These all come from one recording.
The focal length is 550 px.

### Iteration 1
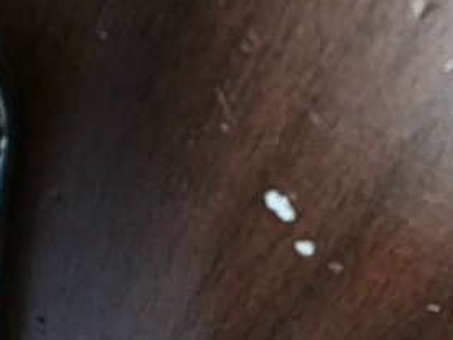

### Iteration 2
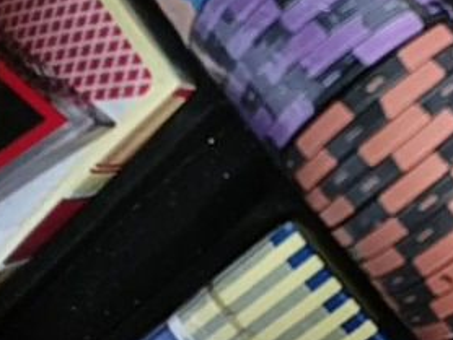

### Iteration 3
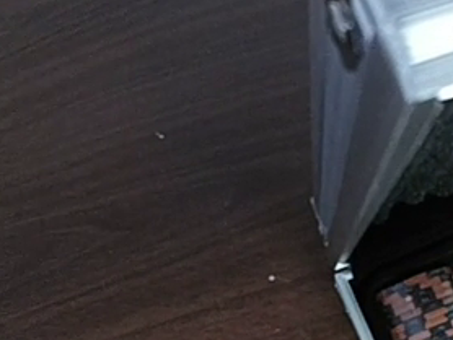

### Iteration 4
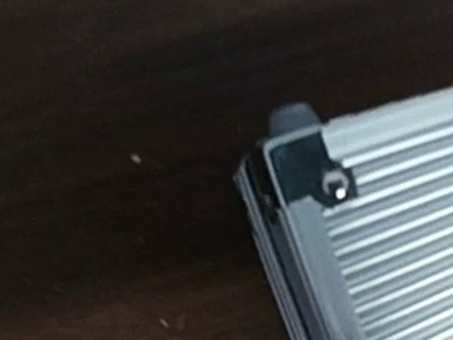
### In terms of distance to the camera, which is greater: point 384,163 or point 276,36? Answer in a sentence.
Of point 384,163 and point 276,36, the more remote from the camera is point 276,36.

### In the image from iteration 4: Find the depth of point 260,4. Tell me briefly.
Looking through the camera, point 260,4 is about 8.0 inches away.

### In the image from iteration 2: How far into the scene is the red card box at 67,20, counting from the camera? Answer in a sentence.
The red card box at 67,20 is at a depth of 4.3 inches.

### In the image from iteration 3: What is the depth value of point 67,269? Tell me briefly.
Point 67,269 appears at a camera distance of 12.2 inches.

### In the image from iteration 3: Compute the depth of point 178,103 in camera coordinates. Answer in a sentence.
Seen from the camera, point 178,103 lies at a depth of 13.4 inches.

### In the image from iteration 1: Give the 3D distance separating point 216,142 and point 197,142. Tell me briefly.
The straight-line distance between point 216,142 and point 197,142 is 0.1 inches.

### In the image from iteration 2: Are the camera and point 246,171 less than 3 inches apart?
nope

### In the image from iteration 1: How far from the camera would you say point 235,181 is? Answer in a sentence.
The distance from the camera to point 235,181 comes out to 3.0 inches.

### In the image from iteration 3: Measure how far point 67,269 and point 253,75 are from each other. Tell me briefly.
The Euclidean distance from point 67,269 to point 253,75 measures 6.3 inches.

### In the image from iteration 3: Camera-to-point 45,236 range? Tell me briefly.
The z-distance from the camera to point 45,236 is 12.7 inches.

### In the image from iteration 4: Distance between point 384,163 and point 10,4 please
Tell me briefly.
Point 384,163 and point 10,4 are 6.0 inches apart.

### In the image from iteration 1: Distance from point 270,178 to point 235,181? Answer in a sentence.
Measured point to point, point 235,181 and point 270,178 are 0.2 inches apart.

